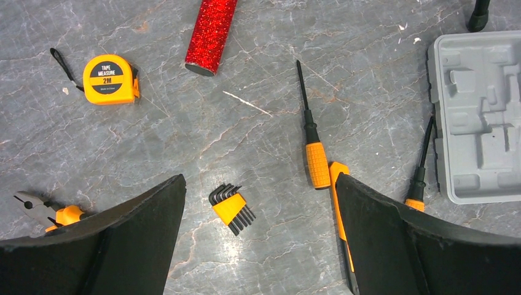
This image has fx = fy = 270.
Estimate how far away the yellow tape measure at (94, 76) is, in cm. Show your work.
True span ≈ 5.5 cm
Endpoints: (92, 102), (96, 57)
Span in pixels = √((96 - 92)² + (102 - 57)²) = 45 px
Distance = focal length × true span / span in pixels = 270 × 5.5 / 45 = 33.0 cm
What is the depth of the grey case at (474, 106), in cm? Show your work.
True span ≈ 20.2 cm
Endpoints: (474, 33), (474, 203)
Span in pixels = 203 - 33 = 170 px
Distance = focal length × true span / span in pixels = 270 × 20.2 / 170 = 32.1 cm
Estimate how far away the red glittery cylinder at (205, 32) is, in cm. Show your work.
True span ≈ 3.8 cm
Endpoints: (193, 29), (226, 39)
Span in pixels = √((226 - 193)² + (39 - 29)²) = 34 px
Distance = focal length × true span / span in pixels = 270 × 3.8 / 34 = 30.2 cm
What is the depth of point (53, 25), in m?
0.337
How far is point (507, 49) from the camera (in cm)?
33.0
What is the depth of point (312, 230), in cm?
32.6
